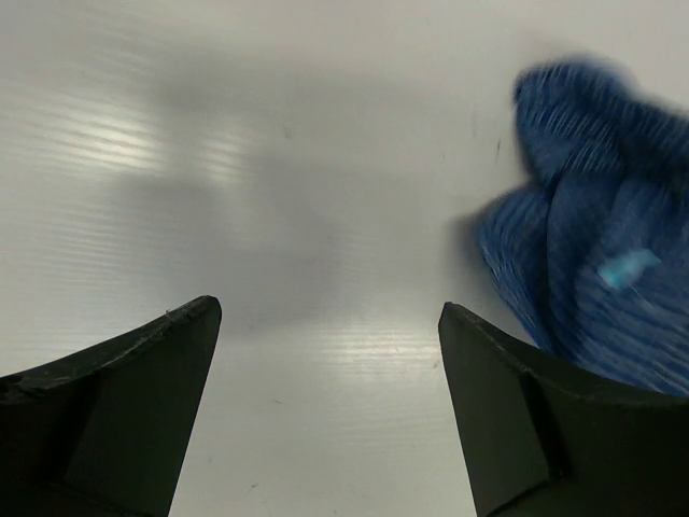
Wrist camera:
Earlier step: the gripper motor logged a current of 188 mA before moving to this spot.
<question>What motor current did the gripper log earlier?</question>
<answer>The gripper logged a motor current of 188 mA.</answer>
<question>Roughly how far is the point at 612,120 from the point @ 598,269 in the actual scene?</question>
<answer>Looks like 101 millimetres.</answer>
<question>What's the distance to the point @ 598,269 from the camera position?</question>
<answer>I'd estimate 257 millimetres.</answer>
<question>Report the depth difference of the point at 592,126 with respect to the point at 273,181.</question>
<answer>44 millimetres farther.</answer>
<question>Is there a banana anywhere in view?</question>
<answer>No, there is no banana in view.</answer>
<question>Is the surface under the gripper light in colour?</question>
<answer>Yes, it is.</answer>
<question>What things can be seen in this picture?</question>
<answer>Blue fabric, a pale surface, two dark gripper fingers</answer>
